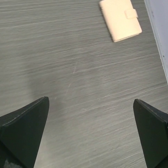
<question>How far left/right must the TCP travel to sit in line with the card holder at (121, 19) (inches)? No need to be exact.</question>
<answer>3 inches to the right.</answer>
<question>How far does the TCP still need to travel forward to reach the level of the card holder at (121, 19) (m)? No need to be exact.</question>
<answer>Approximately 0.28 metres.</answer>
